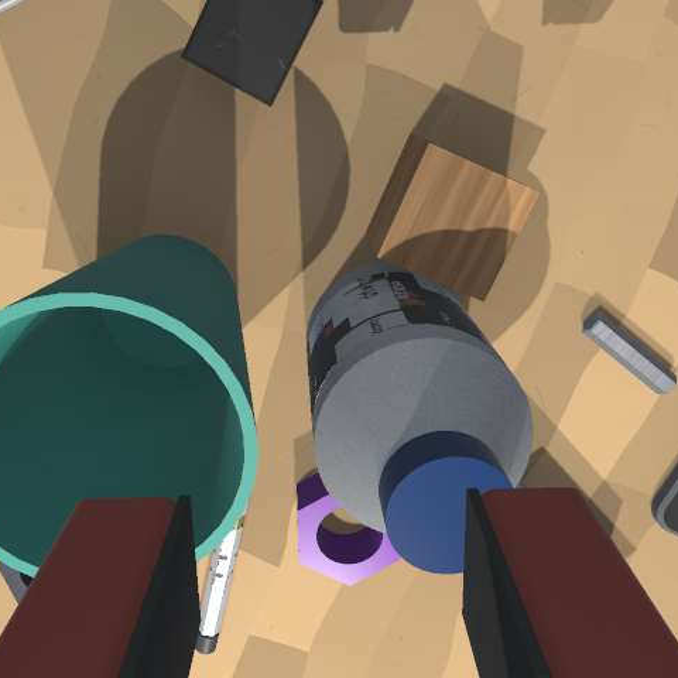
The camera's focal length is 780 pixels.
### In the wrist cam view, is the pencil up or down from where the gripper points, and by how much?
Move 0.130 m down.

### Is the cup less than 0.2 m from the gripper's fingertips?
yes

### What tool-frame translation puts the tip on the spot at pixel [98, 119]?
0.074 m left, 0.049 m up and 0.178 m forward to reach the spot at pixel [98, 119].

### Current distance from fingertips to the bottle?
It measures 0.086 m.

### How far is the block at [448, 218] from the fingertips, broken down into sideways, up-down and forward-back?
Move 0.038 m right, 0.021 m up and 0.146 m forward.

